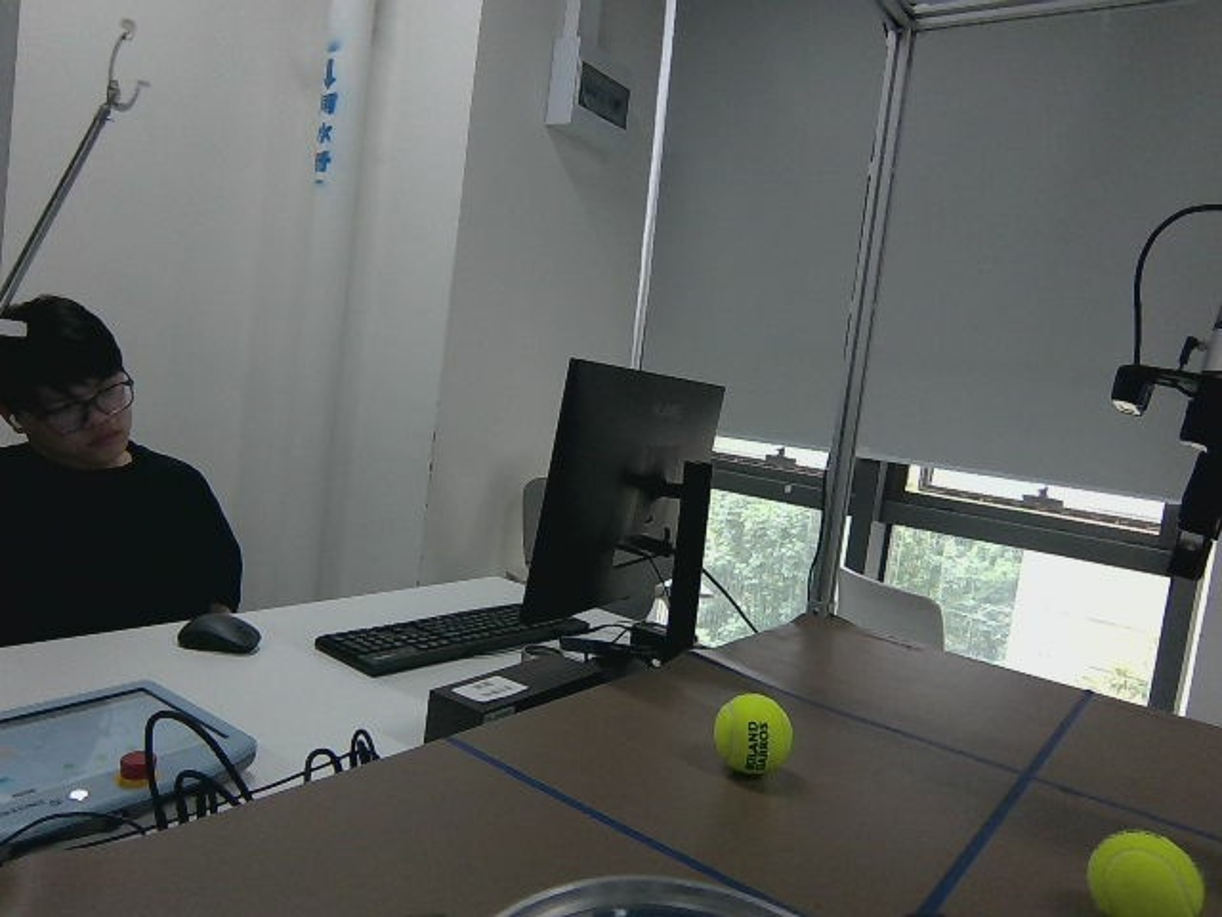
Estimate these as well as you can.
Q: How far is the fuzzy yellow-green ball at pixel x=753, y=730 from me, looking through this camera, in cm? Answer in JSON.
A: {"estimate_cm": 76.7}
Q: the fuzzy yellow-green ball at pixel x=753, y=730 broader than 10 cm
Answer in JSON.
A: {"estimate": false}
